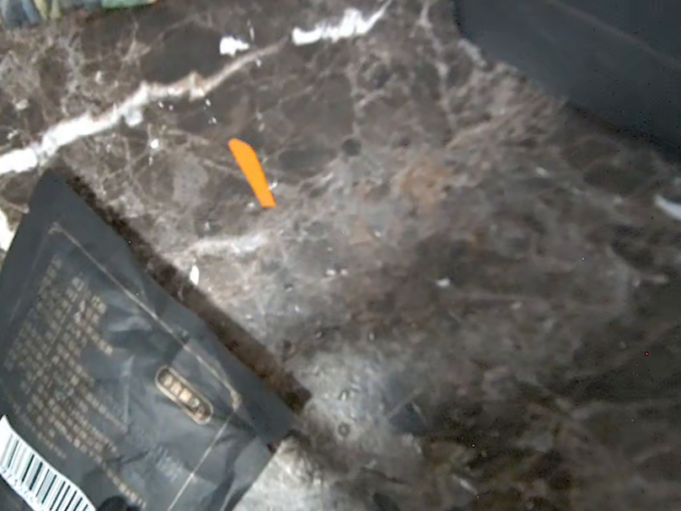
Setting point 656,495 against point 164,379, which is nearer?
point 656,495

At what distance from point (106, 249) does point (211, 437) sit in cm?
4.5

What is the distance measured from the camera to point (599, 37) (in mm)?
91

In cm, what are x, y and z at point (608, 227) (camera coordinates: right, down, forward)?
(4.0, -0.5, 9.6)

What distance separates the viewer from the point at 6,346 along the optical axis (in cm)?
13.7

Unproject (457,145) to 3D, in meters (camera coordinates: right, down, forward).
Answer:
(0.019, -0.018, 0.100)

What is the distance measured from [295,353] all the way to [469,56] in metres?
0.060

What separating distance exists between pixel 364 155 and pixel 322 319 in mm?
30

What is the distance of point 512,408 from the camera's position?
104 millimetres

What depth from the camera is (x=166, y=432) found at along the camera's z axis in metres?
0.124

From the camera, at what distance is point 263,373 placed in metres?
0.116

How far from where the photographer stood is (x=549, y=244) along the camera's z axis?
98mm

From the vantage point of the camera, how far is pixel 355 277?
10.8 centimetres

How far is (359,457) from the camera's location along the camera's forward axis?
0.113 metres

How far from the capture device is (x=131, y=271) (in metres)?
0.123

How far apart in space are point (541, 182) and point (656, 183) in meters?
0.015

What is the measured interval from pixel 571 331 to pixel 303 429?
51 millimetres

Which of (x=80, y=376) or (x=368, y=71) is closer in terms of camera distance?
(x=368, y=71)

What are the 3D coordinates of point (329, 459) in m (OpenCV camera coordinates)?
(-0.003, 0.036, 0.115)

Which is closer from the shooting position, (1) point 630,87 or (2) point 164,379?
(1) point 630,87

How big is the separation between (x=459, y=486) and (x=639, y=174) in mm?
56
